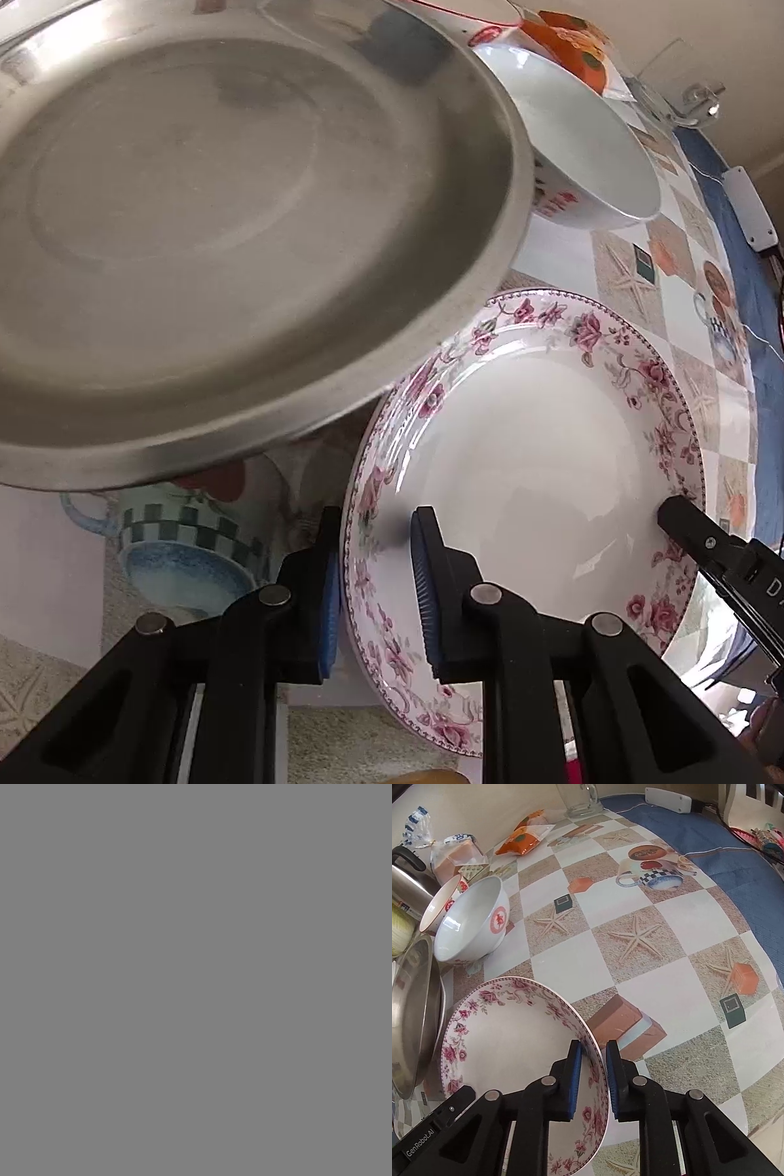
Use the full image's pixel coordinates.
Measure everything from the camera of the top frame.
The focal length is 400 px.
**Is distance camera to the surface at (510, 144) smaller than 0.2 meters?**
Yep

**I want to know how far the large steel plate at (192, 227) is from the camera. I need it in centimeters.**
10.4 centimeters

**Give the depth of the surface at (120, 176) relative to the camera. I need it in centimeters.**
9.9 centimeters

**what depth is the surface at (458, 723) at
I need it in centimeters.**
10.4 centimeters

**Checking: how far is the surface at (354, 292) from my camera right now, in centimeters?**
11.0 centimeters

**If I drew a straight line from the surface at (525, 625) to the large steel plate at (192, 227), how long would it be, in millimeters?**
134 millimeters

